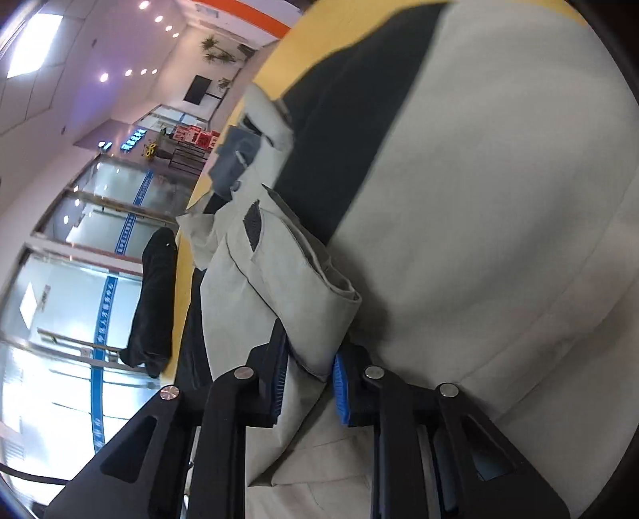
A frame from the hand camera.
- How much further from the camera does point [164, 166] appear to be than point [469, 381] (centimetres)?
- 374.2 cm
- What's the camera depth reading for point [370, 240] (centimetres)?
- 11.9 cm
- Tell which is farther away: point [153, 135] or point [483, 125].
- point [153, 135]
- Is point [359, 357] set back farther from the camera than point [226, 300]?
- no
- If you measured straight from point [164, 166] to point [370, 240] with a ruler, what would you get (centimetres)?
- 490.4 cm
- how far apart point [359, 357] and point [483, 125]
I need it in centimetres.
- 11.4 cm
